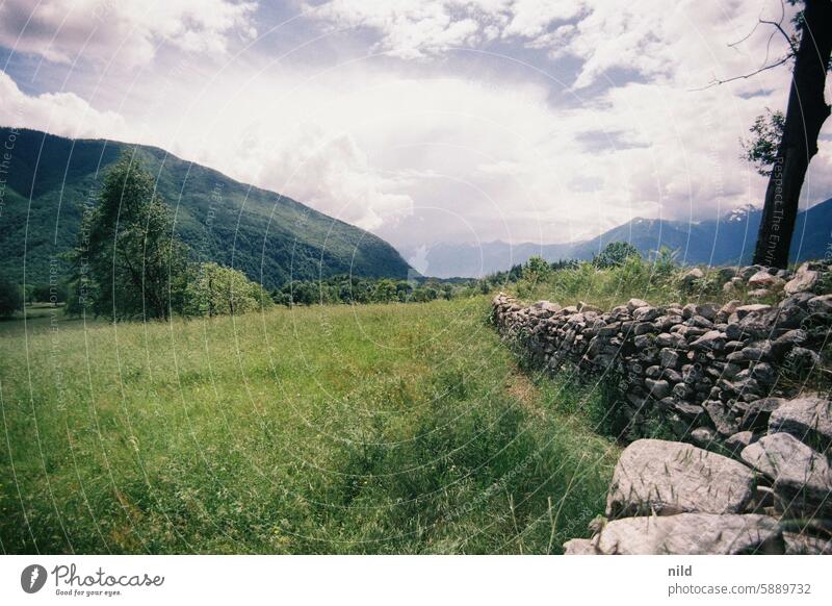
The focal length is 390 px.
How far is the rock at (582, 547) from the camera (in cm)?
345.1
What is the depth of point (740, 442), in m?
4.473
